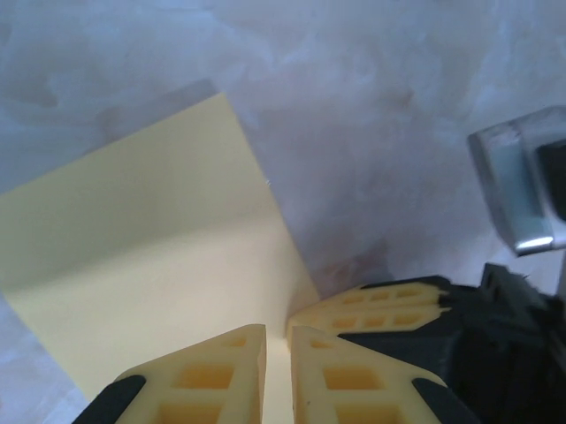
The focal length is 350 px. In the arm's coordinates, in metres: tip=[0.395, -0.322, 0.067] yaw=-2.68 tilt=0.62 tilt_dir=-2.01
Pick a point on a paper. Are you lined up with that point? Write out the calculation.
Paper: pixel (160, 248)
Going straight down, the gripper lands at: (217, 290)
Error right in the picture ~ -0.021 m
Error up in the picture ~ 0.018 m
Picture right, in the arm's axes = (cos(yaw), sin(yaw)) = (cos(-2.68), sin(-2.68)) = (-0.895, -0.445)
Picture up, in the arm's axes = (-sin(yaw), cos(yaw)) = (0.445, -0.895)
Move = error right * picture right + error up * picture up = -0.021 * (-0.895, -0.445) + 0.018 * (0.445, -0.895) = (0.027, -0.007) m
New position = tip + move = (0.395, -0.322) + (0.027, -0.007) = (0.422, -0.329) m
Length of the move = sqrt(0.027**2 + (-0.007)**2) = 0.028 m
Lined up (within 0.02 m)? 0.028 >= 0.02, so no
